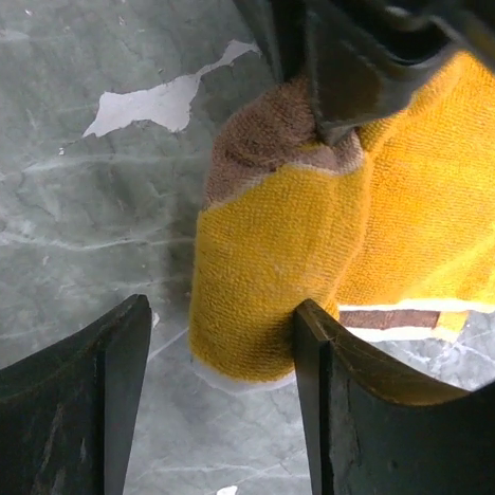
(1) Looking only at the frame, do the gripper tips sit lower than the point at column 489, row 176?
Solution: Yes.
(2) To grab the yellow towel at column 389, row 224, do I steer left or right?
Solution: Right for the yellow towel.
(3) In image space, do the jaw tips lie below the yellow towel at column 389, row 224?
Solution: Yes.
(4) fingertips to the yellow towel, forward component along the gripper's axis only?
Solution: It's 0.036 m.
